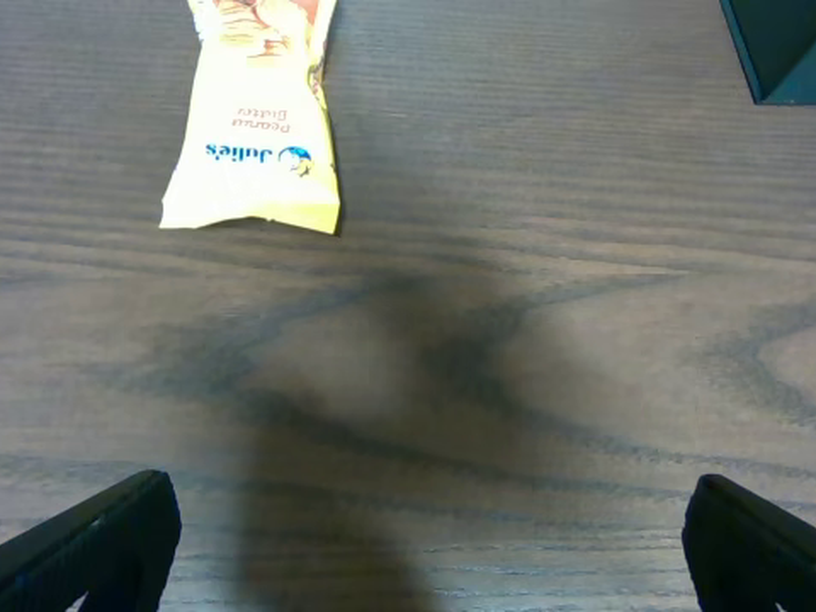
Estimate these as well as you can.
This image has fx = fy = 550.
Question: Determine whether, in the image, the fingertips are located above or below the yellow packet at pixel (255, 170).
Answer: In the image, the fingertips are below the yellow packet at pixel (255, 170).

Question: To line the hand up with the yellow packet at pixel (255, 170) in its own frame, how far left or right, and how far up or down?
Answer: To center the yellow packet at pixel (255, 170) on the tool axis, the gripper moves 6.4 cm left and 2.7 cm up.

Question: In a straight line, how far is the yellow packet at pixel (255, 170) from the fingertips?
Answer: The yellow packet at pixel (255, 170) is 15.4 cm away.

